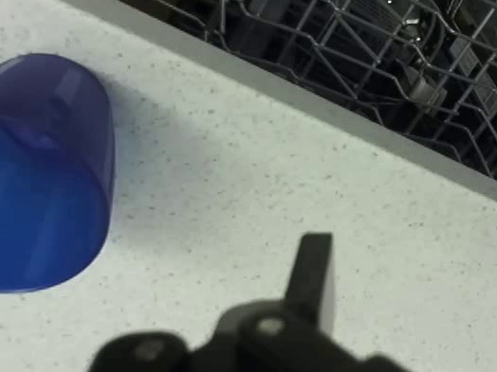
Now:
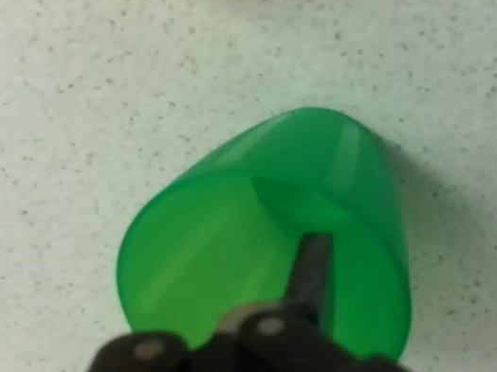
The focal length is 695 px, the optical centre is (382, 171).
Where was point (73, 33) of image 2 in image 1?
out of view
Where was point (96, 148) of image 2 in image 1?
out of view
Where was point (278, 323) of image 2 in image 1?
on the gripper
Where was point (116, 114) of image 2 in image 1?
out of view
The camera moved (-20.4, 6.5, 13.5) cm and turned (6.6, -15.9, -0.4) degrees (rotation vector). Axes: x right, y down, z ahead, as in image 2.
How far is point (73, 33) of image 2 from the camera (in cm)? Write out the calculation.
Same point in image 1: out of view, so can't triangulate
Depth by eye ≈ 23.7 cm
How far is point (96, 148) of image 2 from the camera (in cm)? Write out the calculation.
Same point in image 1: out of view, so can't triangulate
Depth by eye ≈ 25.5 cm
